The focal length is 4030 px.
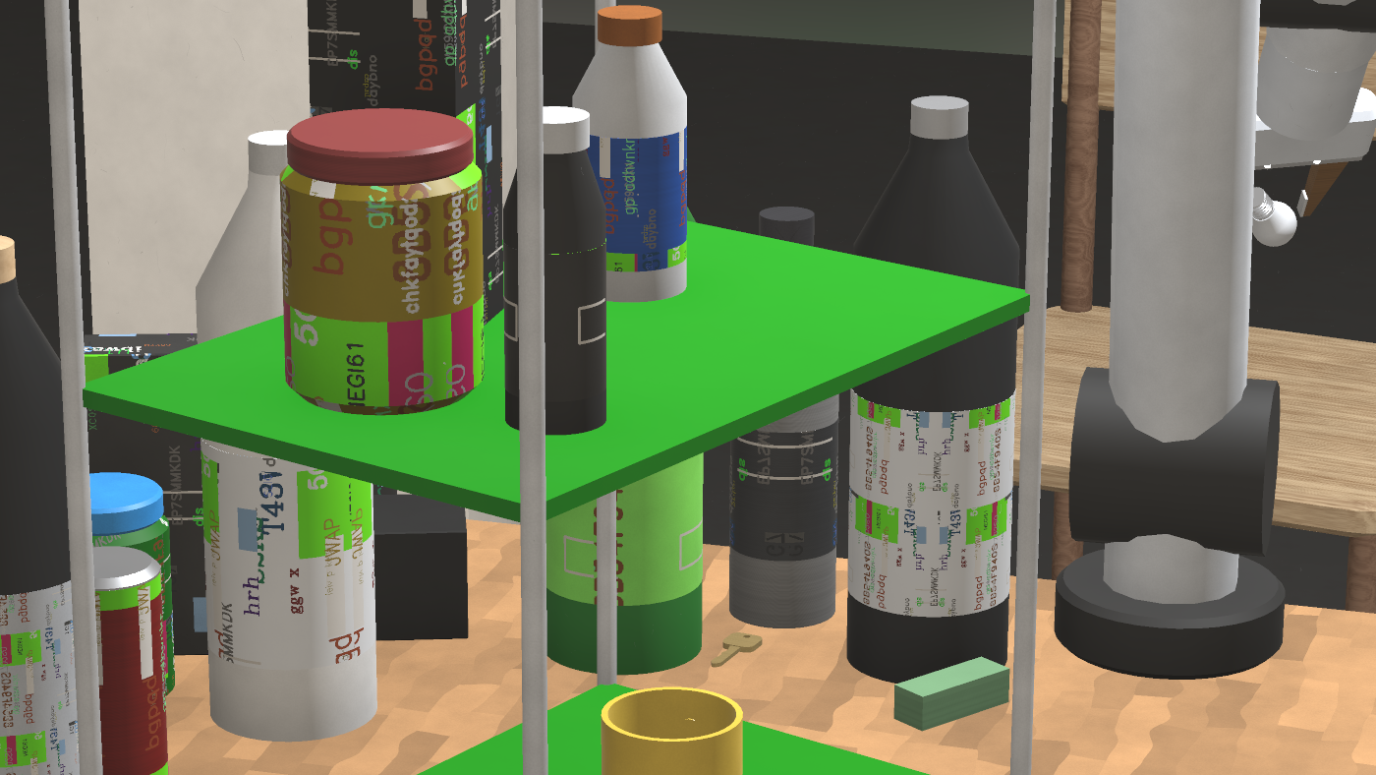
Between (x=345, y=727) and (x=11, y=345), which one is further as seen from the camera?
(x=345, y=727)

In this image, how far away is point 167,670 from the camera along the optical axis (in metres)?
2.130

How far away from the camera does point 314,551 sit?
6.758ft

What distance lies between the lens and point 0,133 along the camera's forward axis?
238.23 inches

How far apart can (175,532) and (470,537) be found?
0.826 ft

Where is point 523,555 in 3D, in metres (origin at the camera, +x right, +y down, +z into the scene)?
(-0.067, 0.068, 1.631)

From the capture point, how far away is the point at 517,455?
1.688 metres

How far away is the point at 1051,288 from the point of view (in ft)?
17.365

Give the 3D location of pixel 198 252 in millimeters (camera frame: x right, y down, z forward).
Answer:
(-514, -142, 4234)

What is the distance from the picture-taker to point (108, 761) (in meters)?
1.961

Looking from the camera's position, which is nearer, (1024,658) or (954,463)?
(1024,658)

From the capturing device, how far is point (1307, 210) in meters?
2.708

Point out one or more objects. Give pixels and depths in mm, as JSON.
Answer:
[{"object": "cube", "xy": [420, 568], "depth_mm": 2213}, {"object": "bulb", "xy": [1272, 219], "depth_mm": 2702}]

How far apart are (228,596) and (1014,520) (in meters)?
2.437

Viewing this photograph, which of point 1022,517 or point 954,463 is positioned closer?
point 1022,517

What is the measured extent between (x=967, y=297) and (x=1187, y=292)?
0.242m

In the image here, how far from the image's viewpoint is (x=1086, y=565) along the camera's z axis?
2243mm

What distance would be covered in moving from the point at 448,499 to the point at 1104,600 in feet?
2.066
